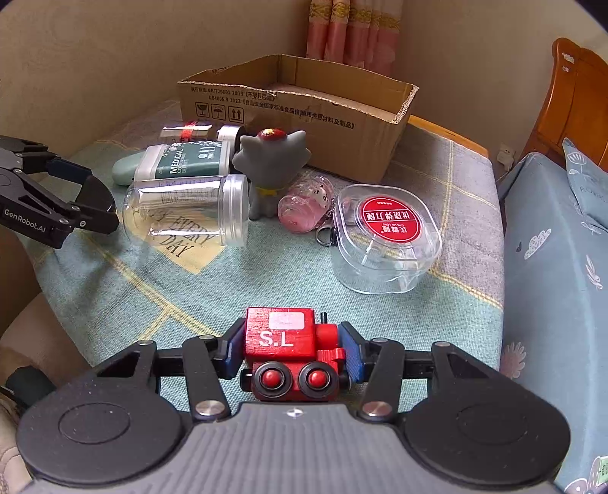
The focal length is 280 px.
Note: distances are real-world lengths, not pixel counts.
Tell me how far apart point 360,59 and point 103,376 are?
0.979 meters

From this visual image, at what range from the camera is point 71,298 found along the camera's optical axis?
0.169 meters

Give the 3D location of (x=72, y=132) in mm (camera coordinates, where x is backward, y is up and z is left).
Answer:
(-295, 193, 334)

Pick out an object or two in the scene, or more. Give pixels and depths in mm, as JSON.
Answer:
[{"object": "red toy train", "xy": [290, 353], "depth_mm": 119}, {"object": "pink keychain", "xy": [304, 205], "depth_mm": 208}]

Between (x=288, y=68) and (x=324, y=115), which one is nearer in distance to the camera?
(x=324, y=115)

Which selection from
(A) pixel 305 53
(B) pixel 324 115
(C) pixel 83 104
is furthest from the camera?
(A) pixel 305 53

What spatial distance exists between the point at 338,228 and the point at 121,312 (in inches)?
6.42

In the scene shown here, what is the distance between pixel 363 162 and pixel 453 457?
0.255 metres

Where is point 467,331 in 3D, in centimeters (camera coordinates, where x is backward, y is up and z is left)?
(-17.8, -5.3, -13.0)

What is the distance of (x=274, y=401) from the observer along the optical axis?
0.355 ft

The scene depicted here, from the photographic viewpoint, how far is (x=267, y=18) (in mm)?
514

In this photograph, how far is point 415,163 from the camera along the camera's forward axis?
323mm

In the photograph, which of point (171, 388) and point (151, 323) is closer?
point (171, 388)

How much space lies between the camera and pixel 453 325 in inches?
7.15

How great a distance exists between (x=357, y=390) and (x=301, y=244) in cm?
11.9

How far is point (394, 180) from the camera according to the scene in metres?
0.290

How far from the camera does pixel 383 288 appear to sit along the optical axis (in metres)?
0.191

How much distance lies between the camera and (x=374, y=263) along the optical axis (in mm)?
171
